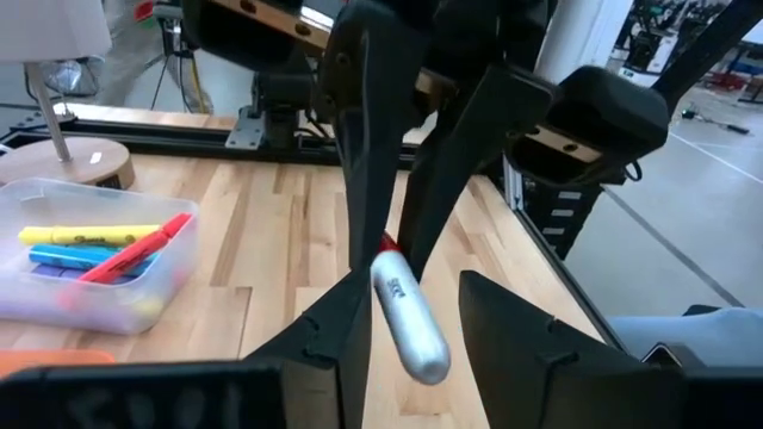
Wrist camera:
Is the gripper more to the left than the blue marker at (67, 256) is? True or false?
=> false
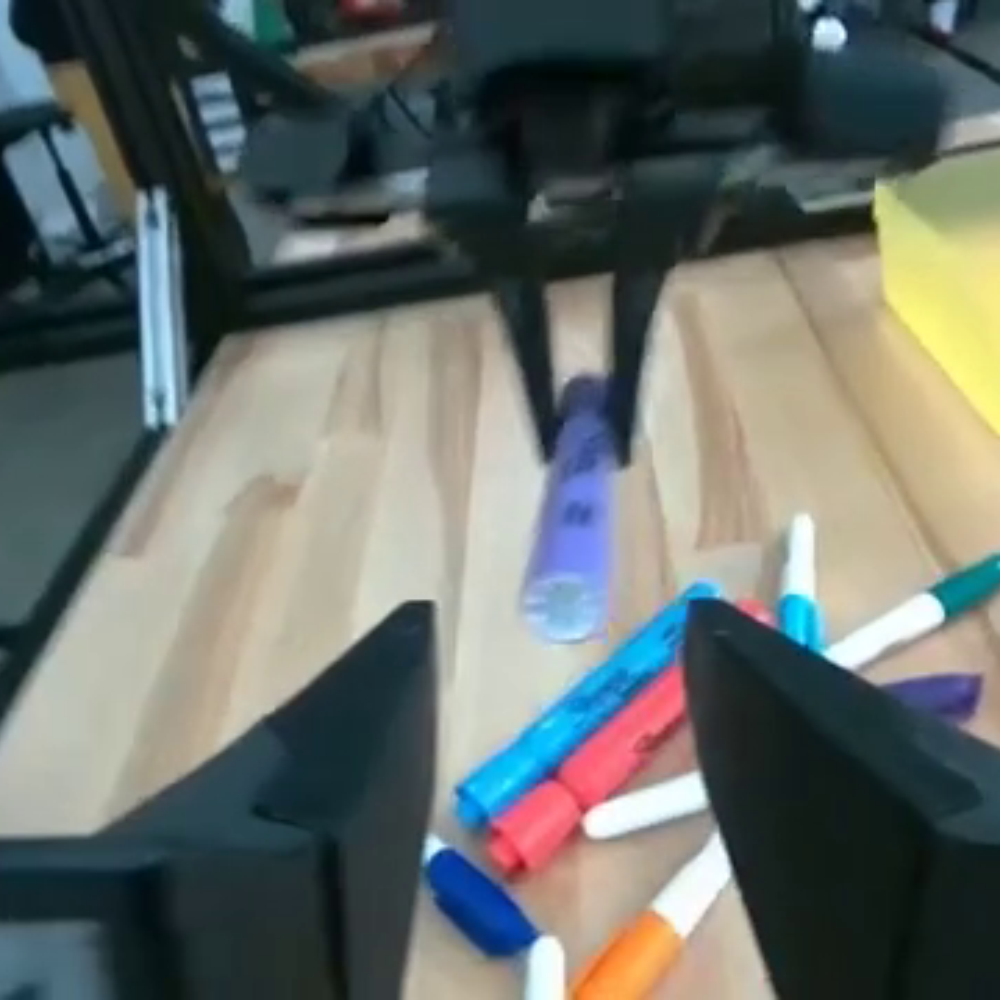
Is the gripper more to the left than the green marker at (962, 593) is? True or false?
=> true
